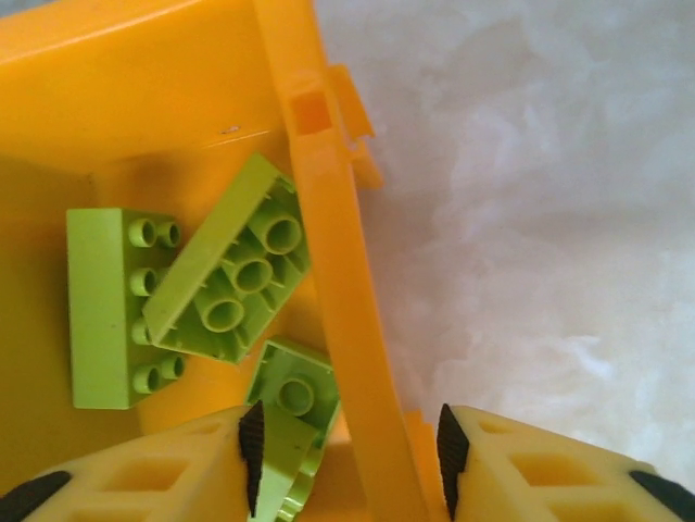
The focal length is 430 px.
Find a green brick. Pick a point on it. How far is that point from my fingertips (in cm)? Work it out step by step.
Where the fingertips would meet: at (350, 427), depth ≈ 9.3 cm
Green brick: at (122, 249), depth ≈ 13.0 cm
Ahead = object depth - fingertip depth = 13.0 - 9.3 = 3.7 cm
Right of the fingertips ≈ -7.0 cm
Down from the fingertips ≈ -4.0 cm
Straight-line distance = √(ahead² + right² + down²) = √(3.7² + (-7.0)² + (-4.0)²) = 8.9 cm
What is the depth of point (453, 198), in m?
0.15
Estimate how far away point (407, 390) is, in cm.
15.4
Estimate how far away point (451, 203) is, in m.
0.15
